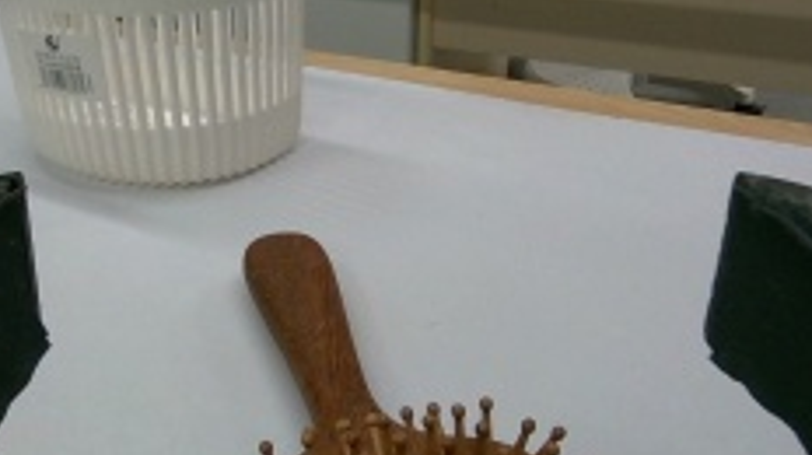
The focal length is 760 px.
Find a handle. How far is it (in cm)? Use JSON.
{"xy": [285, 264], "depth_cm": 25.8}
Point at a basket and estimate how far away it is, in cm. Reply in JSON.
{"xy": [152, 15], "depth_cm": 31.3}
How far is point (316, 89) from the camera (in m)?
0.476
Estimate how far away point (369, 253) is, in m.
0.295
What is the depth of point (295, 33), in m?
0.361
